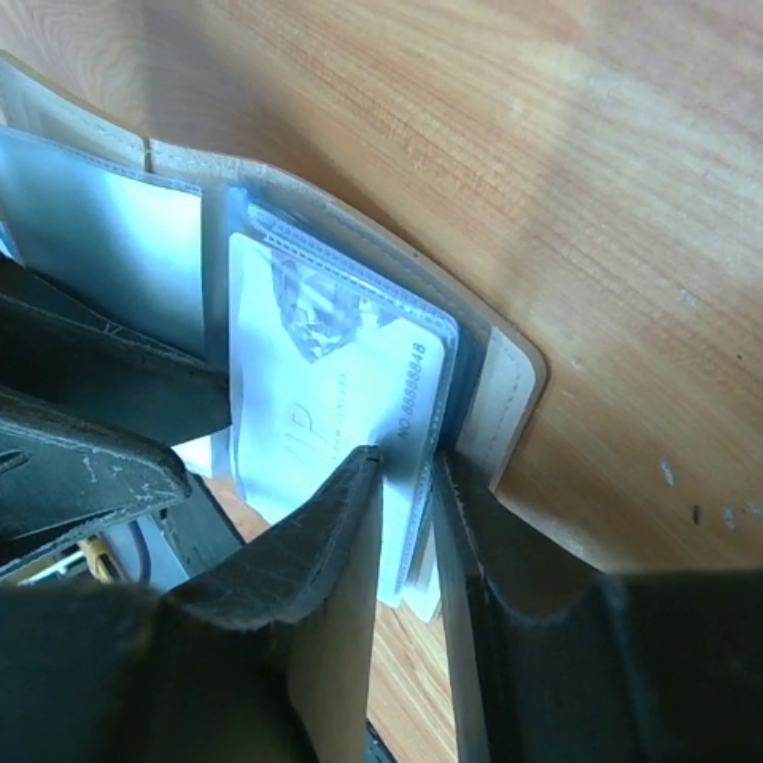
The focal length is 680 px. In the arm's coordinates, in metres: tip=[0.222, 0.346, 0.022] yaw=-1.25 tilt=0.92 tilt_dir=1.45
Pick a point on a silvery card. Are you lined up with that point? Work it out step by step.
Silvery card: at (329, 399)
Spot straight below the gripper: (397, 456)
Gap right in the image ≈ -0.016 m
Gap up in the image ≈ 0.010 m
Image right, in the arm's axes = (cos(yaw), sin(yaw)) = (cos(-1.25), sin(-1.25)) = (0.315, -0.949)
Image up, in the arm's axes = (-sin(yaw), cos(yaw)) = (0.949, 0.315)
Move = gap right × image right + gap up × image up = -0.016 × (0.315, -0.949) + 0.010 × (0.949, 0.315) = (0.004, 0.018) m
New position = tip + move = (0.222, 0.346) + (0.004, 0.018) = (0.226, 0.364) m
Length of the move = √(0.004² + 0.018²) = 0.018 m
Lined up (within 0.02 m)? 0.018 < 0.02, so yes
